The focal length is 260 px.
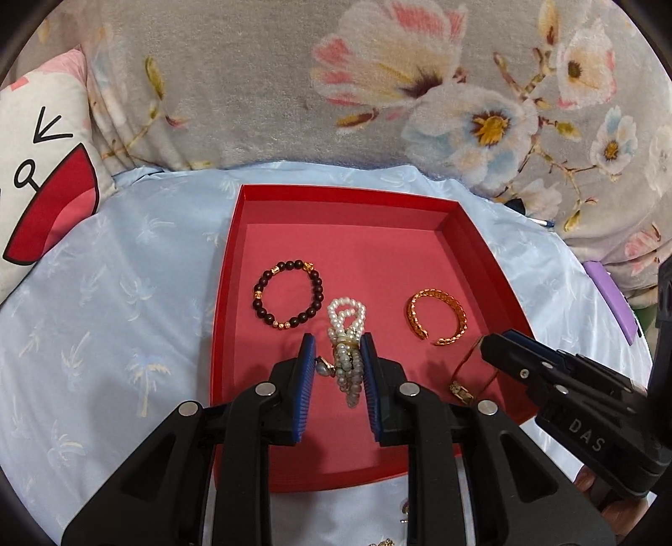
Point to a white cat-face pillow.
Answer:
(37,168)

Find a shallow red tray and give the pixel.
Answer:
(234,261)

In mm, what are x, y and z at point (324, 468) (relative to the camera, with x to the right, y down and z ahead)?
(-8, 128, 133)

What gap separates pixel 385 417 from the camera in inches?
2.69

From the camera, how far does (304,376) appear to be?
88 mm

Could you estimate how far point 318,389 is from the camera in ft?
0.553

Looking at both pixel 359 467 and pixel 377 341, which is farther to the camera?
pixel 377 341

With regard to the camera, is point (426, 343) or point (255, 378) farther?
point (426, 343)

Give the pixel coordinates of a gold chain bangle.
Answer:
[437,317]

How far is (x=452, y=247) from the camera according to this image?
0.945ft

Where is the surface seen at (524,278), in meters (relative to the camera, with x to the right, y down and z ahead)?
(0.260, 0.009, 0.288)

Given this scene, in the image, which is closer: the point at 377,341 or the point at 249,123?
the point at 377,341

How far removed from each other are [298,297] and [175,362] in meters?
0.115

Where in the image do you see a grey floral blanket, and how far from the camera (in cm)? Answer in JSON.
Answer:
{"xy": [378, 84], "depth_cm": 25.7}

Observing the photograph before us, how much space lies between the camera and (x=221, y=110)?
0.272m

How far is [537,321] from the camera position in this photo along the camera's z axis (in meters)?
0.247

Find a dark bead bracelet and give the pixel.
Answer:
(289,294)

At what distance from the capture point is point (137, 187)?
274 millimetres

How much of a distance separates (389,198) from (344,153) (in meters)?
0.137

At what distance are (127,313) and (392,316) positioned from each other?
0.239 metres

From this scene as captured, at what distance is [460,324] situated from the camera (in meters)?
0.221

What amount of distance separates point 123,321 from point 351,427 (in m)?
0.206
